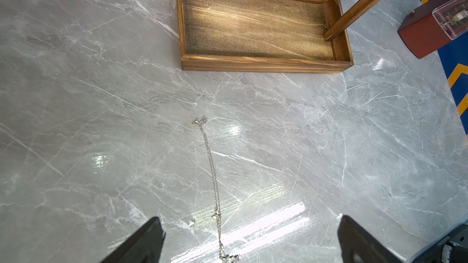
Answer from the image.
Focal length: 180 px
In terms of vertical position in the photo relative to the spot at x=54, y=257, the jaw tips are further up.
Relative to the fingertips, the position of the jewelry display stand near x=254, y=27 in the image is higher.
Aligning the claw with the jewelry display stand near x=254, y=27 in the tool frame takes 6 mm to the right and 84 mm up.
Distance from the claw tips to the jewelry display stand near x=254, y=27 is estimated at 306 mm.
